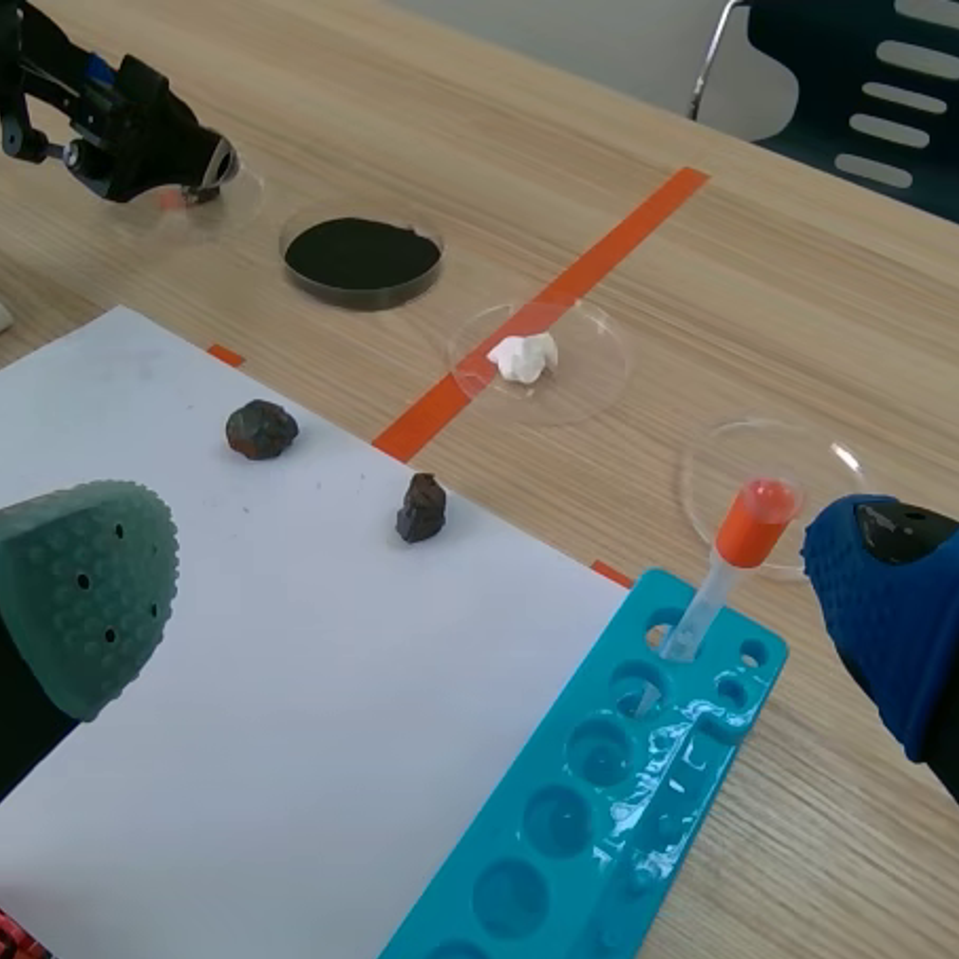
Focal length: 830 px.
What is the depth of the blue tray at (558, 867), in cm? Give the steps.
Real span ≈ 5.1 cm
Edge pixels: (500, 781), (664, 894)
Span in the image = sqrt((664 - 500)^2 + (894 - 781)^2) = 199 px
Depth = focal length * real span / span in the image = 830 * 5.1 / 199 = 21.3 cm
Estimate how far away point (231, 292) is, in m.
0.43
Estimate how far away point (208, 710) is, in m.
0.29
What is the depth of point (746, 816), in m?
0.29
